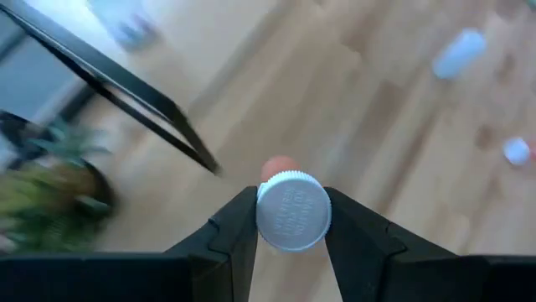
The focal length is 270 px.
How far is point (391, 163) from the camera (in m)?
0.346
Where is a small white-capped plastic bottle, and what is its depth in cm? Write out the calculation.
Pixel: (461, 54)
Edges: (450, 45), (468, 64)
Apparent size = √((468 - 450)² + (64 - 45)²) = 26 px
True size ≈ 3.3 cm
Depth = focal length × true size / apparent size = 270 × 3.3 / 26 = 34.3 cm
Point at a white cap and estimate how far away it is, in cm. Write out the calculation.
Pixel: (293, 198)
Edges: (293, 171), (293, 251)
Apparent size = 251 - 171 = 80 px
True size ≈ 2.7 cm
Depth = focal length × true size / apparent size = 270 × 2.7 / 80 = 9.1 cm
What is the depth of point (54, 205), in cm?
23.8
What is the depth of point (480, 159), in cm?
34.7
